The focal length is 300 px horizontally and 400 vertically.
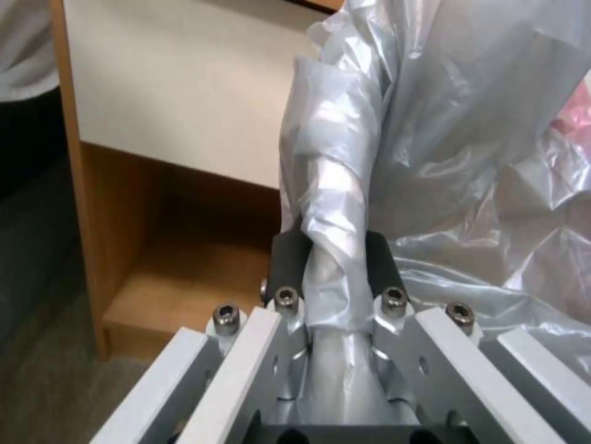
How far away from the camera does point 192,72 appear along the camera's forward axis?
0.29 m

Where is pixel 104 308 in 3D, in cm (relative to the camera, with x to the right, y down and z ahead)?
(-28.3, 9.5, 43.8)

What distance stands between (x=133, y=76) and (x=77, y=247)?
412 millimetres

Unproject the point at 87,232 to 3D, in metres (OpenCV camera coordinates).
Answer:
(-0.261, 0.010, 0.371)

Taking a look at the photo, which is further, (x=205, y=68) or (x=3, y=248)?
(x=3, y=248)

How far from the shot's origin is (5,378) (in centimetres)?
41.4

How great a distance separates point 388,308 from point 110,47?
318 millimetres

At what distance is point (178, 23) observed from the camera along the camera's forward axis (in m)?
0.28

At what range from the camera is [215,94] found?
302 mm

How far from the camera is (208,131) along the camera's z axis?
318mm

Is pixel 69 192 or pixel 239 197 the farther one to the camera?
pixel 239 197

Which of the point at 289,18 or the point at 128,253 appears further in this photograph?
the point at 128,253

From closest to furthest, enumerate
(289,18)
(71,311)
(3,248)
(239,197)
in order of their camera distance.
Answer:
(289,18) → (3,248) → (71,311) → (239,197)

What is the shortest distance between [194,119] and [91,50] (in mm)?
105

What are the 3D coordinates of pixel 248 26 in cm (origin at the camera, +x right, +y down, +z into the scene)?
(-4.5, -13.6, 27.8)

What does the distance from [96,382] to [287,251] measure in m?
0.47

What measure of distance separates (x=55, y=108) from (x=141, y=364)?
302 millimetres

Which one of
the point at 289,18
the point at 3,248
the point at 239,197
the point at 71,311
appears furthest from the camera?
the point at 239,197

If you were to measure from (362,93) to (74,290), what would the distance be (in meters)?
0.60

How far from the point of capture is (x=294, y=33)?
280 millimetres

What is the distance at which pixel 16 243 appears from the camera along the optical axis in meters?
0.43

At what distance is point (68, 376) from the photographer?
435mm

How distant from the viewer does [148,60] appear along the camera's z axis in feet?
0.95
